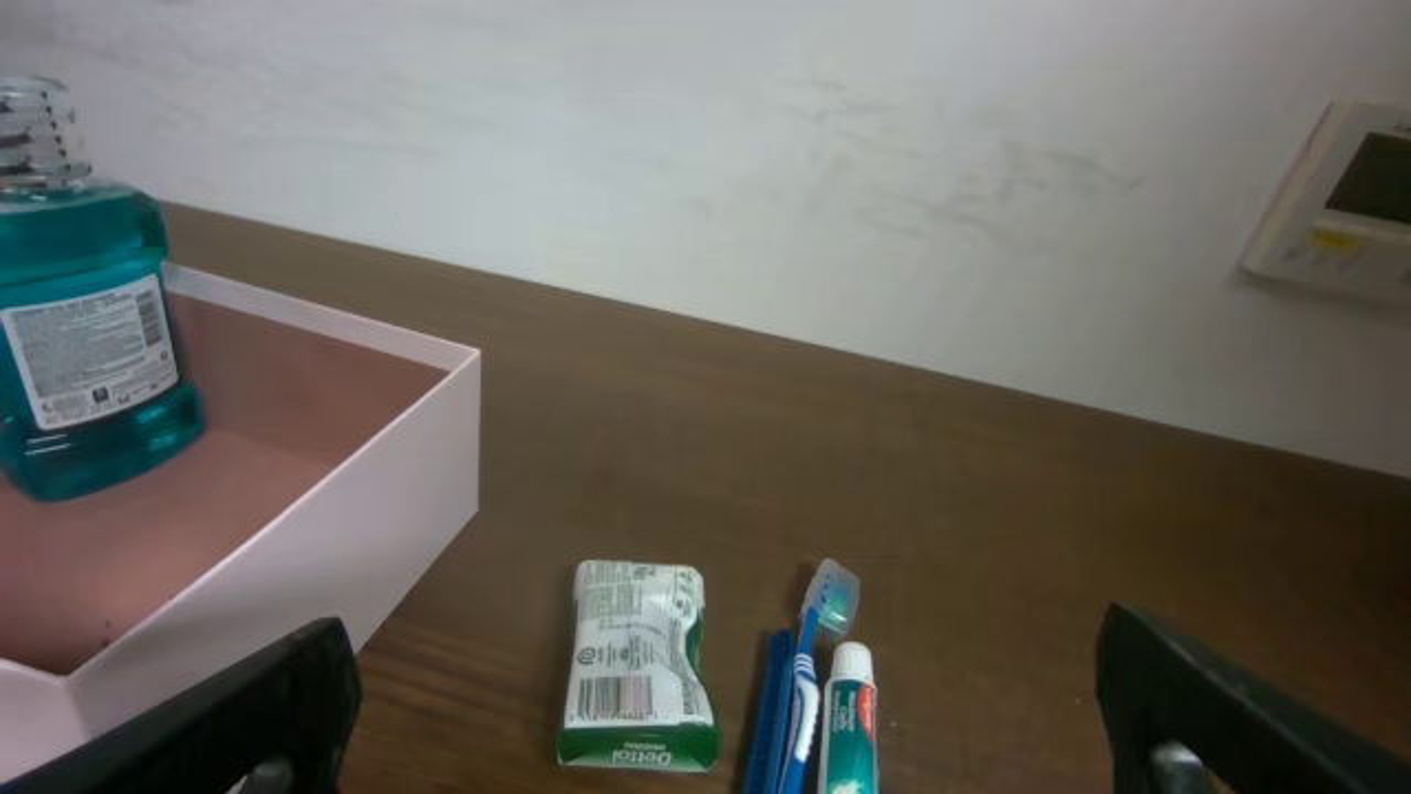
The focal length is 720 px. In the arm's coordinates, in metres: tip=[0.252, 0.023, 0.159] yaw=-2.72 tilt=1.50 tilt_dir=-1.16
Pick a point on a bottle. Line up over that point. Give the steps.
Bottle: at (100, 400)
Spot straight below the gripper: below the image
Offset right in the image ~ -0.247 m
Offset up in the image ~ 0.204 m
Image right, in the arm's axes = (cos(yaw), sin(yaw)) = (cos(-2.72), sin(-2.72)) = (-0.912, -0.409)
Image up, in the arm's axes = (-sin(yaw), cos(yaw)) = (0.409, -0.912)
Move = offset right * image right + offset up * image up = -0.247 * (-0.912, -0.409) + 0.204 * (0.409, -0.912) = (0.309, -0.085) m
Goal = tip + move = (0.252, 0.023) + (0.309, -0.085) = (0.561, -0.062) m
Length of the move = sqrt(0.309**2 + (-0.085)**2) = 0.320 m
Lined up to begin with (within 0.02 m)? 0.320 >= 0.02, so no
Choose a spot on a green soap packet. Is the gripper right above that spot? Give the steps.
Green soap packet: at (640, 715)
Spot straight below the gripper: below the image
Offset right in the image ~ 0.005 m
Offset up in the image ~ 0.093 m
Image right, in the arm's axes = (cos(yaw), sin(yaw)) = (cos(-2.72), sin(-2.72)) = (-0.912, -0.409)
Image up, in the arm's axes = (-sin(yaw), cos(yaw)) = (0.409, -0.912)
Move = offset right * image right + offset up * image up = 0.005 * (-0.912, -0.409) + 0.093 * (0.409, -0.912) = (0.033, -0.087) m
Goal = tip + move = (0.252, 0.023) + (0.033, -0.087) = (0.285, -0.064) m
Length of the move = sqrt(0.033**2 + (-0.087)**2) = 0.093 m
Lined up (within 0.02 m)? 0.093 >= 0.02, so no
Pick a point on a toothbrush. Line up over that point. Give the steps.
Toothbrush: at (834, 587)
Spot straight below the gripper: below the image
Offset right in the image ~ 0.093 m
Offset up in the image ~ 0.191 m
Image right, in the arm's axes = (cos(yaw), sin(yaw)) = (cos(-2.72), sin(-2.72)) = (-0.912, -0.409)
Image up, in the arm's axes = (-sin(yaw), cos(yaw)) = (0.409, -0.912)
Move = offset right * image right + offset up * image up = 0.093 * (-0.912, -0.409) + 0.191 * (0.409, -0.912) = (-0.007, -0.212) m
Goal = tip + move = (0.252, 0.023) + (-0.007, -0.212) = (0.245, -0.189) m
Length of the move = sqrt((-0.007)**2 + (-0.212)**2) = 0.212 m
Lined up to begin with (within 0.02 m)? 0.212 >= 0.02, so no
